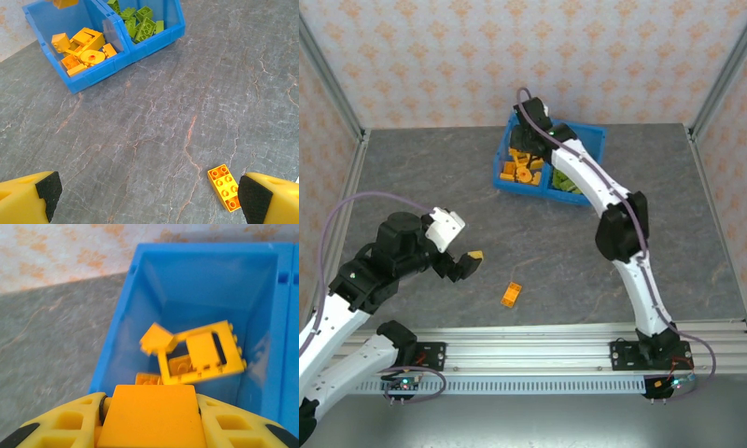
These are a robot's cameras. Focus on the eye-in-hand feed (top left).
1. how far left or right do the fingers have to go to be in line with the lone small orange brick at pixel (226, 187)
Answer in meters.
0.118 m right
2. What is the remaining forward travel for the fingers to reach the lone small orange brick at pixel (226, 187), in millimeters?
135 mm
